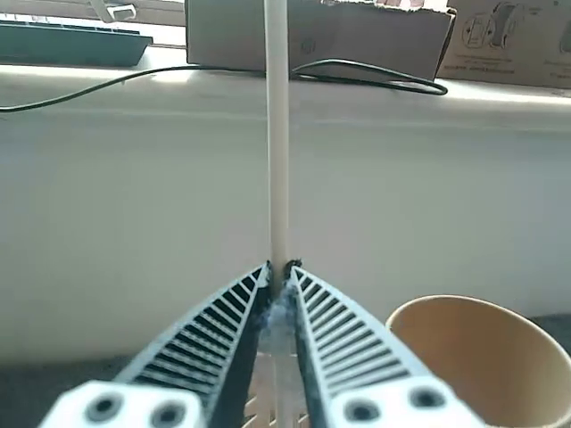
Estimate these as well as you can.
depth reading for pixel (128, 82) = 0.248 m
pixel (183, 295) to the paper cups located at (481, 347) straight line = 0.257 m
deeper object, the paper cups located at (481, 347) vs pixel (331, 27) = pixel (331, 27)
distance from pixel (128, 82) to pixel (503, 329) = 0.247 m
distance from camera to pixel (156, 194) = 0.316 m
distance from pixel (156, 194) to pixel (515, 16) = 0.350 m
